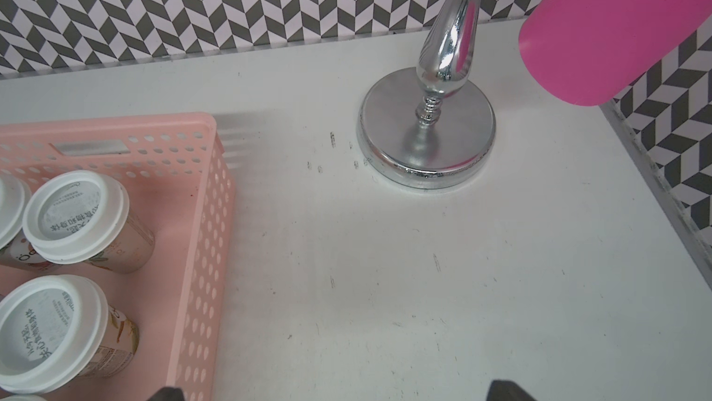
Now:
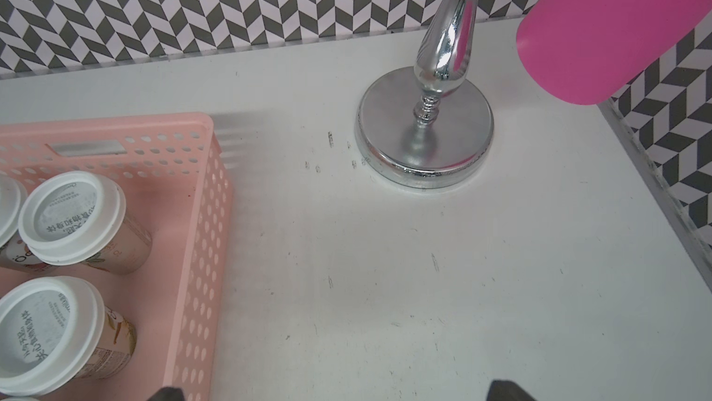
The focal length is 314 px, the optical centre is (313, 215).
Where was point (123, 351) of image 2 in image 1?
[126, 349]
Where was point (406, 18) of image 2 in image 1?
[408, 19]
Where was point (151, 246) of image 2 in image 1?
[154, 245]
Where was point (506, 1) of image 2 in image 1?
[508, 2]
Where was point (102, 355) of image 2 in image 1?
[105, 354]
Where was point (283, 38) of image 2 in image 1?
[285, 38]
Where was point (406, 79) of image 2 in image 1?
[408, 80]
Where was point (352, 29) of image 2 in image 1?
[354, 30]
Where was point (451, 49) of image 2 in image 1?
[454, 50]
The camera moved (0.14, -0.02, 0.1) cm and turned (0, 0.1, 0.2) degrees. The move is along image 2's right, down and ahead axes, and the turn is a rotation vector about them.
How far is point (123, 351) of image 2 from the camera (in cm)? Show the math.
In image 1: (126, 349)
Lens distortion: small, but non-square pixels can throw off triangulation
Estimated depth ~ 24.9 cm
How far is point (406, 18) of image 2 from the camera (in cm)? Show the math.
In image 1: (408, 19)
Lens distortion: small, but non-square pixels can throw off triangulation
Estimated depth ~ 43.1 cm
